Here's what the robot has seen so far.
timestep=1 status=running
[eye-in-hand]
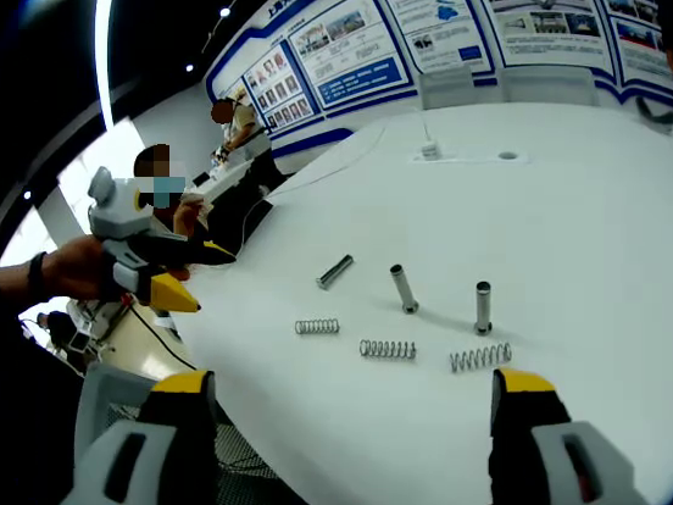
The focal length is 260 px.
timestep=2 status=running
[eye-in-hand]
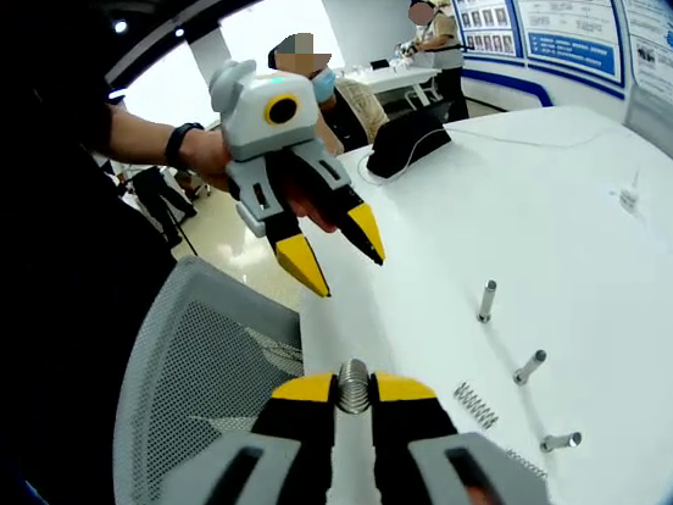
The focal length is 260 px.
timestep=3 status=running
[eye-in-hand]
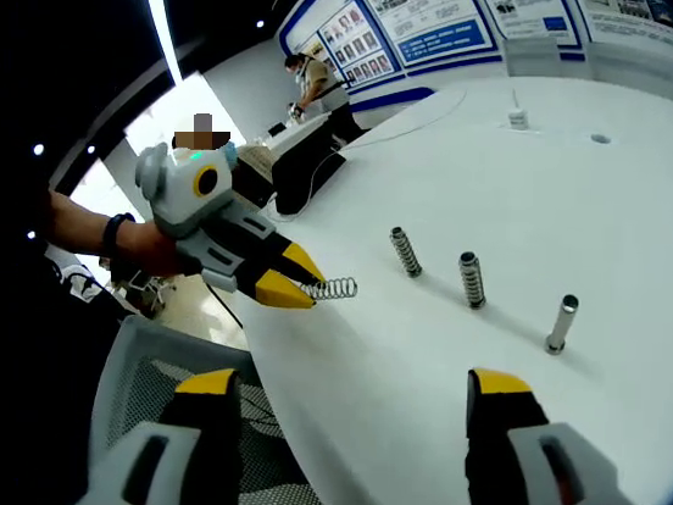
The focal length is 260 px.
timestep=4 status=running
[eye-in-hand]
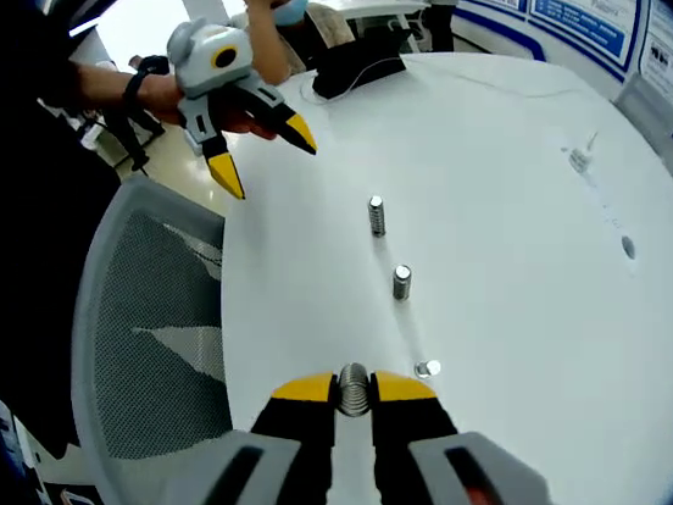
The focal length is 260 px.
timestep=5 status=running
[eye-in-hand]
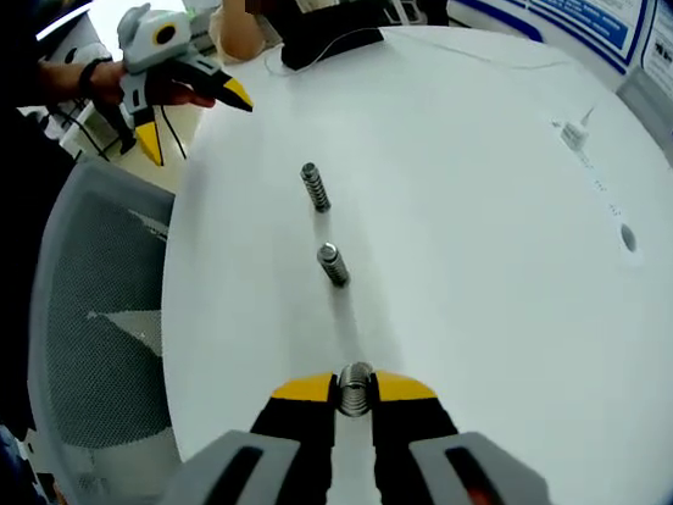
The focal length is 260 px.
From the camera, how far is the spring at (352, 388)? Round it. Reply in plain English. Relative to the camera, the spring at (352, 388) sits at a depth of 0.10 meters.
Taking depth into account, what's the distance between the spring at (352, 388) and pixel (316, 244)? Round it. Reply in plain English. As the crow flies, the spring at (352, 388) to pixel (316, 244) is 0.15 meters.
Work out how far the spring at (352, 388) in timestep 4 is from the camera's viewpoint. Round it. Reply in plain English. The camera depth at the spring at (352, 388) in timestep 4 is 0.10 meters.
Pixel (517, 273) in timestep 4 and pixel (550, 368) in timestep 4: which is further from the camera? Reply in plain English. Comparing pixel (517, 273) in timestep 4 with pixel (550, 368) in timestep 4, the object at greater depth is pixel (517, 273) in timestep 4.
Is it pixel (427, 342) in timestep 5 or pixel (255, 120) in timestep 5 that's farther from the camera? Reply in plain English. Between pixel (427, 342) in timestep 5 and pixel (255, 120) in timestep 5, the greater distance from the camera belongs to pixel (255, 120) in timestep 5.
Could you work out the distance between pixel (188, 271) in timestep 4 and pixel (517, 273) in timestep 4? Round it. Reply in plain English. Going straight from pixel (188, 271) in timestep 4 to pixel (517, 273) in timestep 4 covers 0.41 meters.
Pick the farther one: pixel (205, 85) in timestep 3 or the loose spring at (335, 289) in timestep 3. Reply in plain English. In terms of distance to the camera, between pixel (205, 85) in timestep 3 and the loose spring at (335, 289) in timestep 3 the larger belongs to pixel (205, 85) in timestep 3.
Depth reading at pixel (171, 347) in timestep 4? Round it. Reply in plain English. In camera coordinates, pixel (171, 347) in timestep 4 has a depth of 0.25 meters.
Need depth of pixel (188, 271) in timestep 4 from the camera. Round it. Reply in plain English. The distance from the camera to pixel (188, 271) in timestep 4 is 0.31 meters.
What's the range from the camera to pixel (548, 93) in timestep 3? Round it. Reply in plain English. The depth of pixel (548, 93) in timestep 3 is 0.42 meters.
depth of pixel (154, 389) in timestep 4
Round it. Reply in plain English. Along the camera's viewing axis, pixel (154, 389) in timestep 4 is 0.20 meters out.
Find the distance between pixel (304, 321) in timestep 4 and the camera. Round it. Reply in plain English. The range from the camera to pixel (304, 321) in timestep 4 is 0.26 meters.
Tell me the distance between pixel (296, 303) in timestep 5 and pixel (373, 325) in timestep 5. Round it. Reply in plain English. The segment joining pixel (296, 303) in timestep 5 and pixel (373, 325) in timestep 5 has a length of 0.07 meters.
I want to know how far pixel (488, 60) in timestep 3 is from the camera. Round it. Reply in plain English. The z-distance from the camera to pixel (488, 60) in timestep 3 is 1.43 meters.
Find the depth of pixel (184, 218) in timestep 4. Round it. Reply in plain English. Looking through the camera, pixel (184, 218) in timestep 4 is about 0.31 meters away.
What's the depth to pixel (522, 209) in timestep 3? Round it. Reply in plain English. The range from the camera to pixel (522, 209) in timestep 3 is 0.23 meters.
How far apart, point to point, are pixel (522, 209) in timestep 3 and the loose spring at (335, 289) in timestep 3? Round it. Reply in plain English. Pixel (522, 209) in timestep 3 and the loose spring at (335, 289) in timestep 3 sit about 0.23 meters from each other.
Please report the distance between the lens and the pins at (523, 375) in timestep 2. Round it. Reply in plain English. From the lens, the pins at (523, 375) in timestep 2 is about 0.16 meters away.
